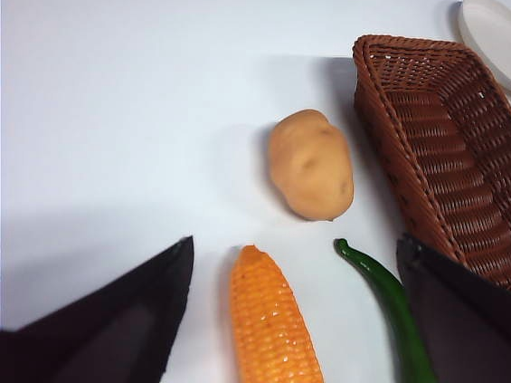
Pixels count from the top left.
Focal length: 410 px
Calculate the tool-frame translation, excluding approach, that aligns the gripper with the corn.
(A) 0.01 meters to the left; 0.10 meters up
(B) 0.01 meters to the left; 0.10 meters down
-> B
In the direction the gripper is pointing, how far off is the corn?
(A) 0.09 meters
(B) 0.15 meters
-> A
